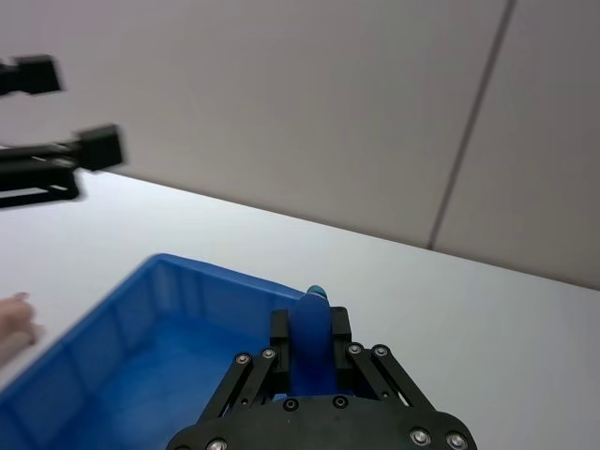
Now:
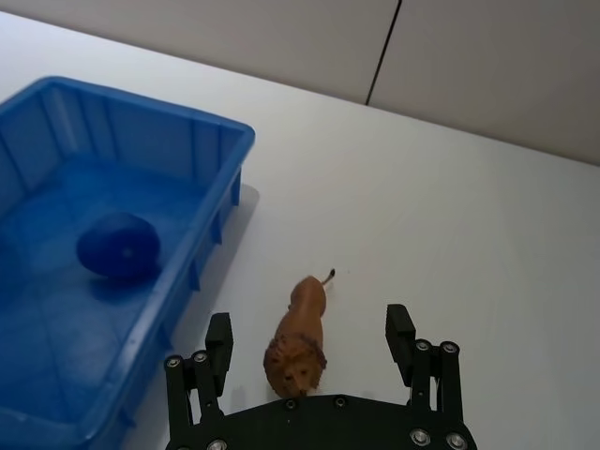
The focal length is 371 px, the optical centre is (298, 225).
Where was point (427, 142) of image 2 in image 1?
[493, 290]
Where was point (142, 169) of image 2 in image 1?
[223, 328]
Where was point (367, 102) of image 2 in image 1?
[430, 246]
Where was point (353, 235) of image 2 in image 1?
hidden
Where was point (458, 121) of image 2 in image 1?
[525, 266]
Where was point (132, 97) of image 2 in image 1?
[221, 272]
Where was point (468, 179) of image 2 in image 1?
[543, 335]
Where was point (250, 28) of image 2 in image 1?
[319, 185]
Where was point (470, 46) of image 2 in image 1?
[529, 201]
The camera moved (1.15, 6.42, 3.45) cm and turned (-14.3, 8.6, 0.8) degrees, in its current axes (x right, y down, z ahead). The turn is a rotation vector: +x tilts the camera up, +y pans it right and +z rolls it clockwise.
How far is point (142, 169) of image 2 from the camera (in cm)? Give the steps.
Same point in image 1: (223, 328)
Lens distortion: small
Corrected for the turn = (223, 328) rotated by (14.3, -8.6, -0.8) degrees = (167, 236)
Disparity in y = 236 − 169 = 67 px
Pixels from centre = 236 − 225 = 11 px
Depth = (focal length × move down − pixels from centre × move ahead) / disparity = (371 × 6.42 − 11 × 3.45) / 67 = (2381.82 − 37.95) / 67 = 2343.87 / 67 = 35.0 cm
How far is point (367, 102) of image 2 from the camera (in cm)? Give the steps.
Same point in image 1: (430, 246)
Lens distortion: small
Corrected for the turn = (430, 246) rotated by (14.3, -8.6, -0.8) degrees = (371, 152)
Disparity in y = 152 − 102 = 50 px
Pixels from centre = 152 − 225 = -73 px
Depth = (focal length × move down − pixels from centre × move ahead) / disparity = (371 × 6.42 − (-73) × 3.45) / 50 = (2381.82 − (-251.85)) / 50 = 2633.67 / 50 = 52.7 cm
